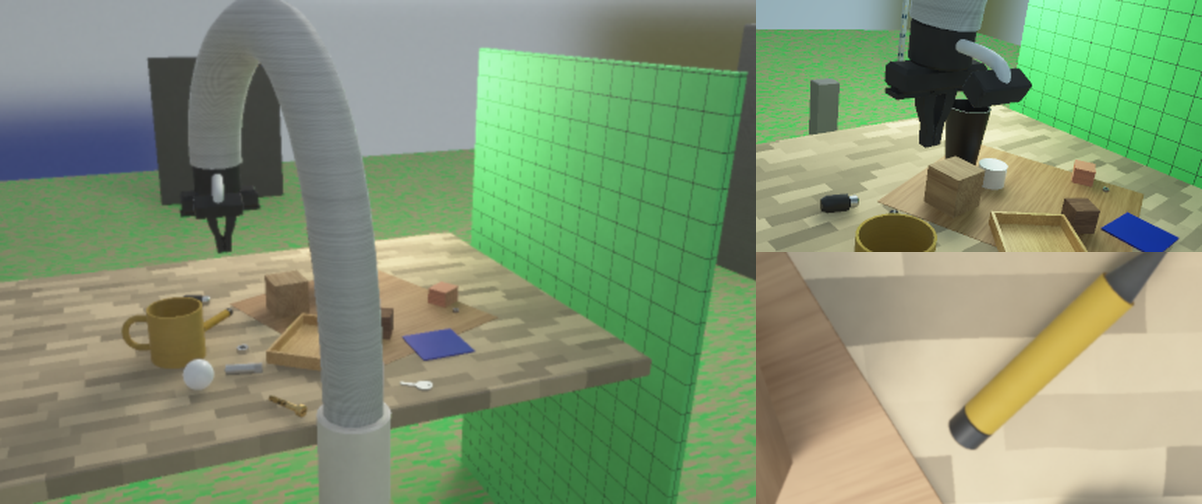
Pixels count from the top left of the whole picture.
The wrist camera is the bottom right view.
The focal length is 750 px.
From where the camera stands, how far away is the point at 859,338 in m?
0.251

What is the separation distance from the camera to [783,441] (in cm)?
27.3

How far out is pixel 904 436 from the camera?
0.893ft

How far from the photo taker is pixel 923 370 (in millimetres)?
257

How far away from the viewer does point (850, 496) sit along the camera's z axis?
0.941 ft

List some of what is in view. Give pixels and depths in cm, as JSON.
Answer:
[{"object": "marker", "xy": [1056, 348], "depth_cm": 23.4}]

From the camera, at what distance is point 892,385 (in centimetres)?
26.1

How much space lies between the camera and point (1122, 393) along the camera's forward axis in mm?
258

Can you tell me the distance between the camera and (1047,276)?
0.236m
